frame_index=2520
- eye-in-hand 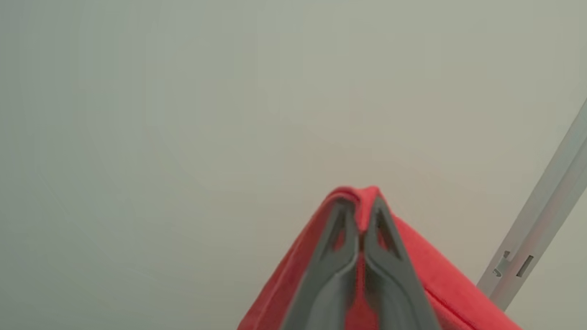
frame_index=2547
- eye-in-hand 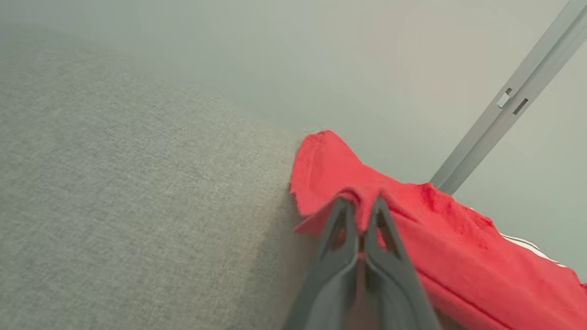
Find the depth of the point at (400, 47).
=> 603mm.
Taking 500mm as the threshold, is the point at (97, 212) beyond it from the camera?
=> No.
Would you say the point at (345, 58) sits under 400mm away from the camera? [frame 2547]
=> No.
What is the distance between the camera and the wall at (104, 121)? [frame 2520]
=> 378mm.
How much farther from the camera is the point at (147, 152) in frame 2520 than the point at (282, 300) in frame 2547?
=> 187mm.
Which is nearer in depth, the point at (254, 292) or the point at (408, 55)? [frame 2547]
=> The point at (254, 292).
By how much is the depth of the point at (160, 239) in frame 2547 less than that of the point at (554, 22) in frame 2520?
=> 122mm.
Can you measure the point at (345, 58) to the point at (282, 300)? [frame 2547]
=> 516mm.
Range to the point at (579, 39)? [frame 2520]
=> 327mm.
